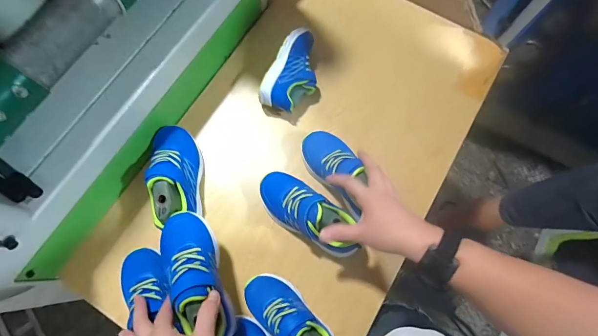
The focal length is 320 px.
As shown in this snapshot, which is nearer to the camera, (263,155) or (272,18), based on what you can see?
(263,155)

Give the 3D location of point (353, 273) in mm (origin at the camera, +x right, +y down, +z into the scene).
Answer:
(89, 173, 528)

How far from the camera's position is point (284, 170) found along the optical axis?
1.908 feet

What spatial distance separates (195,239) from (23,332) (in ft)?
3.466

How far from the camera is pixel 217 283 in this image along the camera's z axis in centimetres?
43.7

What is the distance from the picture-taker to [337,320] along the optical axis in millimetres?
508

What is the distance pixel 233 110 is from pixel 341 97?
20.9cm

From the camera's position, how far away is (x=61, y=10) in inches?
14.62

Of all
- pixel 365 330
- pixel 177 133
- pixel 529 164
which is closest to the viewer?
pixel 365 330

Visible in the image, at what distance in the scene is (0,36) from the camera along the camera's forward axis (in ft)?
1.464

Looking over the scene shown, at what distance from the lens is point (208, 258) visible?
436 mm

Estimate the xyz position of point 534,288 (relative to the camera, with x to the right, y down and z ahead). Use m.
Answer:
(0.225, 0.115, 0.308)

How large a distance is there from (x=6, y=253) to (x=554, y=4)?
1.233 m

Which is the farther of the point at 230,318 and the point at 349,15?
the point at 349,15

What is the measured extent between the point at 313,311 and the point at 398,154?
0.317 meters

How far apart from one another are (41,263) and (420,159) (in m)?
0.636

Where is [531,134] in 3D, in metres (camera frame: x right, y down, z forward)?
(0.863, -0.126, 1.198)

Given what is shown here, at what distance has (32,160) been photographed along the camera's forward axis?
445 millimetres

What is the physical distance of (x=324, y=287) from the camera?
52.1cm

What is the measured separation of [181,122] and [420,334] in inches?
20.04

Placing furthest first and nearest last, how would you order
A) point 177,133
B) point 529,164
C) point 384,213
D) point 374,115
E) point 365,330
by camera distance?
point 529,164 > point 374,115 > point 177,133 > point 365,330 > point 384,213

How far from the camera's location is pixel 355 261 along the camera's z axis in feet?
1.740

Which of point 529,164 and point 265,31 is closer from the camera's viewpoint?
point 265,31
